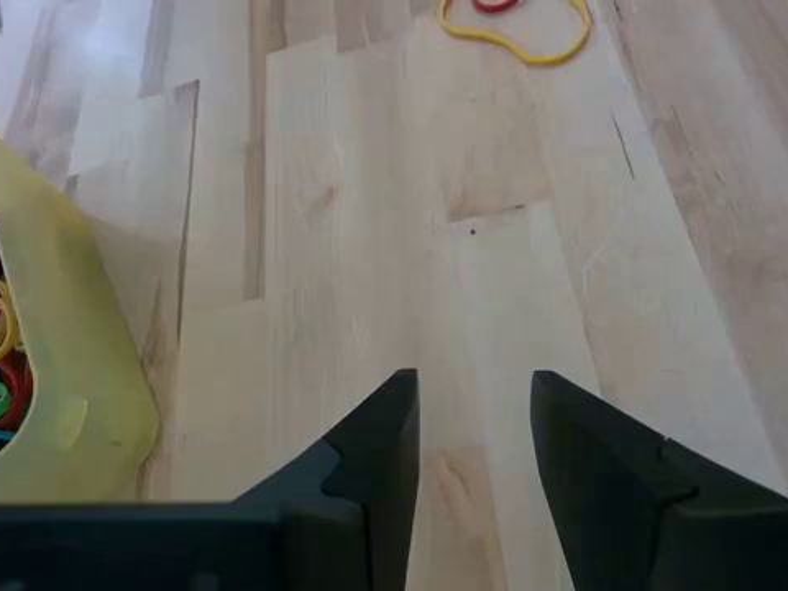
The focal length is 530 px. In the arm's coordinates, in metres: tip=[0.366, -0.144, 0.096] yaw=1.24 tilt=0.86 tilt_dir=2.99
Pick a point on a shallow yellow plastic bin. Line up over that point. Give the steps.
Shallow yellow plastic bin: at (71, 458)
Spot straight below the gripper: (511, 471)
Offset right in the picture ≈ -0.149 m
Offset up in the picture ≈ 0.004 m
Picture right, in the arm's axes = (cos(yaw), sin(yaw)) = (cos(1.24), sin(1.24)) = (0.325, 0.946)
Picture up, in the arm's axes = (-sin(yaw), cos(yaw)) = (-0.946, 0.325)
Move = offset right × picture right + offset up × picture up = -0.149 × (0.325, 0.946) + 0.004 × (-0.946, 0.325) = (-0.052, -0.140) m
New position = tip + move = (0.366, -0.144) + (-0.052, -0.140) = (0.314, -0.284) m
Distance to move = √((-0.052)² + (-0.140)²) = 0.149 m
Already lined up (within 0.02 m)? 0.149 ≥ 0.02, so no
